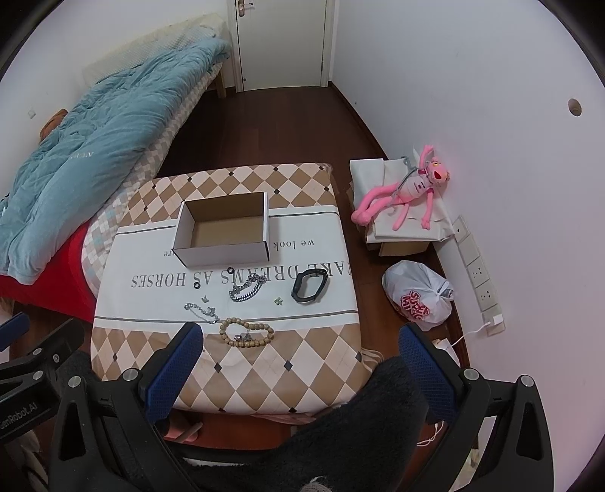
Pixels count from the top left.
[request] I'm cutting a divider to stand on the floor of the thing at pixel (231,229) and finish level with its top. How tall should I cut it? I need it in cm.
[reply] ~6.9 centimetres.
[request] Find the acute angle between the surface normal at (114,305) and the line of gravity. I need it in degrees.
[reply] ~0 deg.
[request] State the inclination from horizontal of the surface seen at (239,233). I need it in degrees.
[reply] ~2 deg.
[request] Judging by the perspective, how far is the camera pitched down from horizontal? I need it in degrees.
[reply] ~58 deg.
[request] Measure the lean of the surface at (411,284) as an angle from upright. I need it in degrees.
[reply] ~53 deg.
